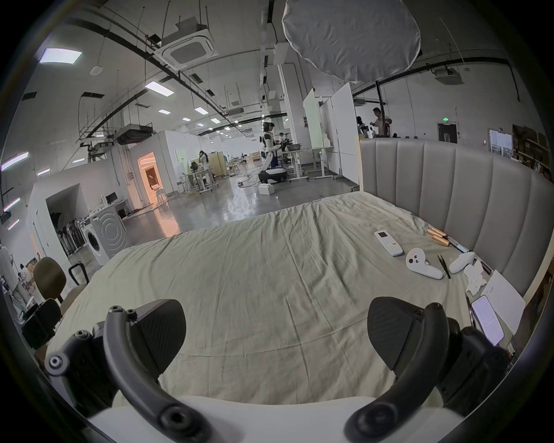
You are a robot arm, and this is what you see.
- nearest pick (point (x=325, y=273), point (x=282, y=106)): point (x=325, y=273)
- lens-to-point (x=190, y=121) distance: 6084 millimetres
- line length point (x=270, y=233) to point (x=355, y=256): 391 millimetres
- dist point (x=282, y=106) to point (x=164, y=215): 6424 millimetres
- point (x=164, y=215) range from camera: 3818 millimetres
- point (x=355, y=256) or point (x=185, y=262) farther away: point (x=185, y=262)
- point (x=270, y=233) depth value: 749 millimetres
